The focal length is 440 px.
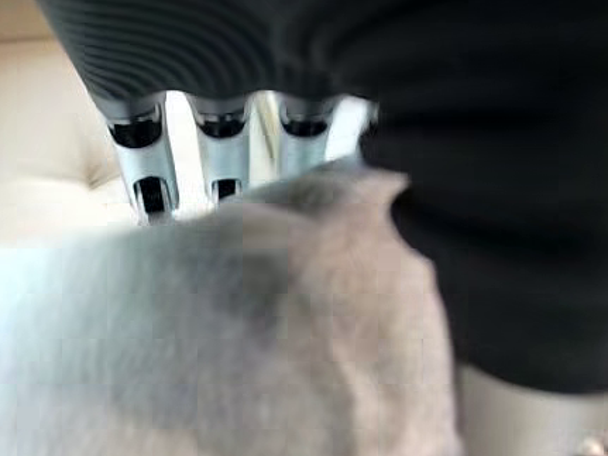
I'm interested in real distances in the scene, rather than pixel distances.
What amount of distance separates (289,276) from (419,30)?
7.1 cm

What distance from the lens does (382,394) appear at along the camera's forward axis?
0.099 m

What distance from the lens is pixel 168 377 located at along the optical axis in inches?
4.04

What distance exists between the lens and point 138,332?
0.350ft

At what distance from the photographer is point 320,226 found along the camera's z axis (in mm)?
120

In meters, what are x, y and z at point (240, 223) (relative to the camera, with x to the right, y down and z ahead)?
(-0.018, -0.001, 0.123)

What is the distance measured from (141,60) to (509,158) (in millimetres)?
66

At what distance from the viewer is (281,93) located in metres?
0.101

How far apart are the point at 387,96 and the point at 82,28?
0.052 metres

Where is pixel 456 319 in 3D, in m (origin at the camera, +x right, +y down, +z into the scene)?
(0.021, 0.013, 0.059)

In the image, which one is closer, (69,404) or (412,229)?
(412,229)

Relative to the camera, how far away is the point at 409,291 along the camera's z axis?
11.3 cm

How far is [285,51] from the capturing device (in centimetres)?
7.5

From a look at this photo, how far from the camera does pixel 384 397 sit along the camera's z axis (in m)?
0.099

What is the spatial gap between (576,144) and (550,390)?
0.102ft

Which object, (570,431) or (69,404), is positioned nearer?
(570,431)

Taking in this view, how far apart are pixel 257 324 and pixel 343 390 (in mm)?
26

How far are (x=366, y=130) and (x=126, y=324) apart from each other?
0.253 ft

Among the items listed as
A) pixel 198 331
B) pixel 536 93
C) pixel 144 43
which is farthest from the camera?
pixel 198 331

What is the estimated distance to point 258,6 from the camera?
0.070m

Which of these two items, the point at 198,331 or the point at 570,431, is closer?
the point at 570,431

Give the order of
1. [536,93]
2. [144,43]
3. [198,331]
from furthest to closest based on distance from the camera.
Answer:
[198,331] > [144,43] > [536,93]

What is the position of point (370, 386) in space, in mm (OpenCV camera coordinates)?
(16, 37, 100)
